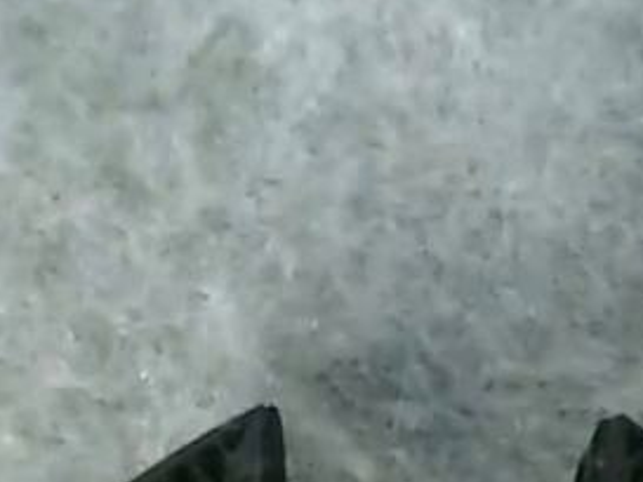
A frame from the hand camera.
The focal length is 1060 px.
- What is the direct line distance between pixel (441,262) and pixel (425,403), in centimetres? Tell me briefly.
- distance from pixel (441,262) to pixel (425,403) is roughly 1.8 centimeters
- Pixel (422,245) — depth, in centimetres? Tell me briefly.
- Measured from the camera, pixel (422,245) is 13.2 centimeters away.
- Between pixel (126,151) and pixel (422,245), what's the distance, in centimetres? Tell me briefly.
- distance from pixel (126,151) to pixel (422,245) is roughly 3.8 centimeters
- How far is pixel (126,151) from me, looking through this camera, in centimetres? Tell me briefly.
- From where the picture was taken, pixel (126,151) is about 12.9 centimeters away.
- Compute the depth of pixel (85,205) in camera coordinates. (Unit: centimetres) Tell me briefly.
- Measured from the camera, pixel (85,205) is 12.9 centimeters away.
